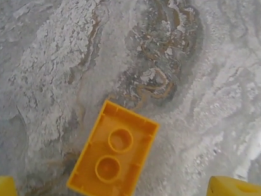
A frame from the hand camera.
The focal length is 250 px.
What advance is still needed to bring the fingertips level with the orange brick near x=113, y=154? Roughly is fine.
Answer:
0.03 m
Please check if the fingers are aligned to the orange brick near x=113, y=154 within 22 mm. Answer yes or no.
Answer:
yes
